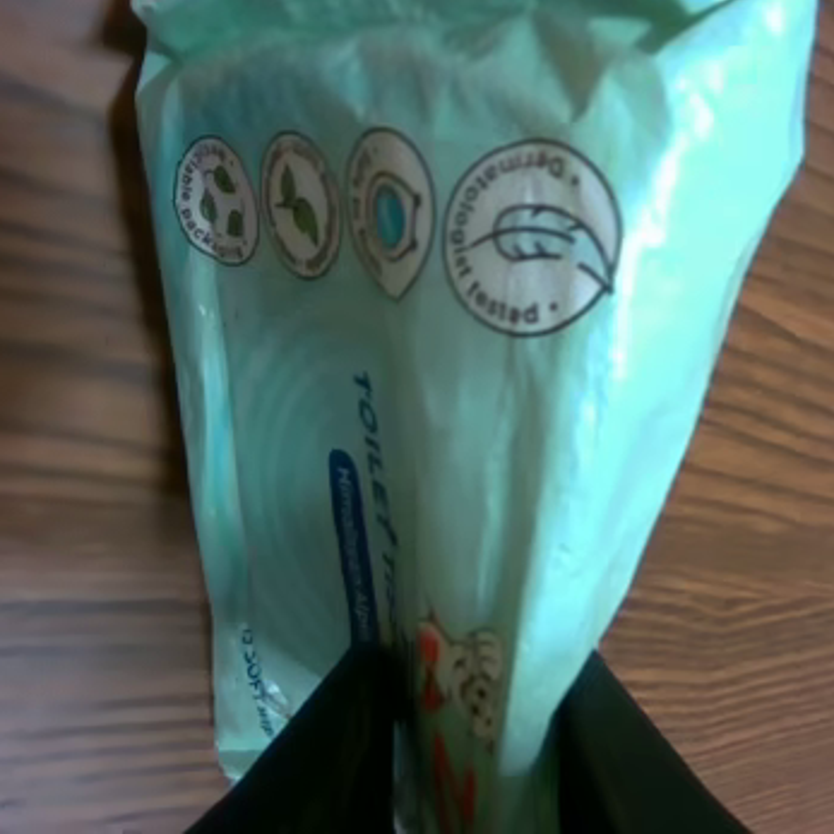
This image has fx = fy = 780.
Should the arm shift up or down, in the image from its camera, to be aimed at the packet at (x=474, y=152)? Tell me briefly. It's up.
What is the distance between the camera and the packet at (x=474, y=152)? Tell me briefly. That's 6.4 cm.
